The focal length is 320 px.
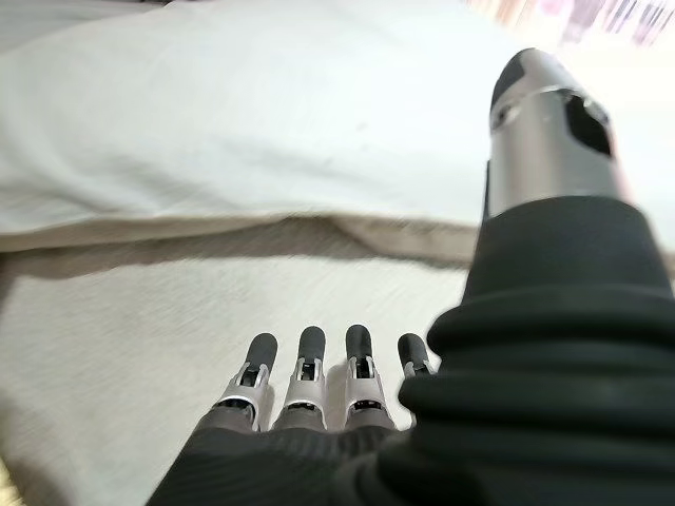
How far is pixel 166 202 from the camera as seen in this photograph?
0.686ft

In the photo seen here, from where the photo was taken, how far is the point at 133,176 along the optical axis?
0.212 meters

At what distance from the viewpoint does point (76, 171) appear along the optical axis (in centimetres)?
21.6

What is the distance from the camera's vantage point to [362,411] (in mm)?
98

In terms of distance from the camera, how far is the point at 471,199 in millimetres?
216

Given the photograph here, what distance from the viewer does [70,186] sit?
216 mm

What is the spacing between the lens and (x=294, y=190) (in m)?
0.208

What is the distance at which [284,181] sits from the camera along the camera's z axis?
0.683 ft

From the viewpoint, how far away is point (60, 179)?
21.6 cm

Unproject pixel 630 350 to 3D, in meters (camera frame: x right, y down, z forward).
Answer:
(0.039, 0.013, 0.044)
